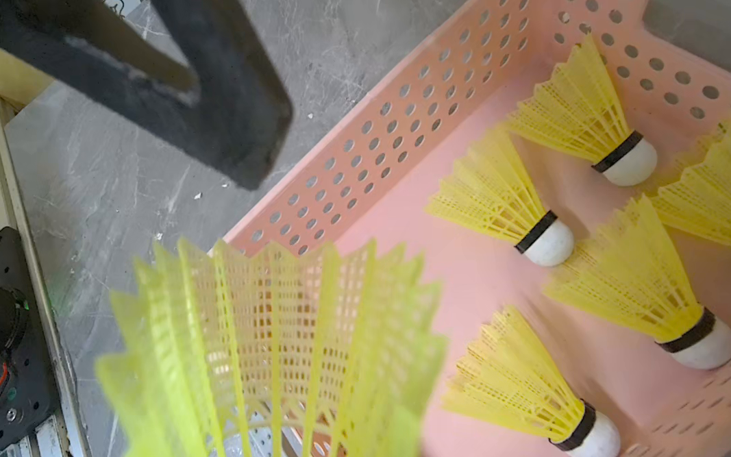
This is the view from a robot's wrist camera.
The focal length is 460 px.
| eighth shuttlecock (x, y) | no eighth shuttlecock visible |
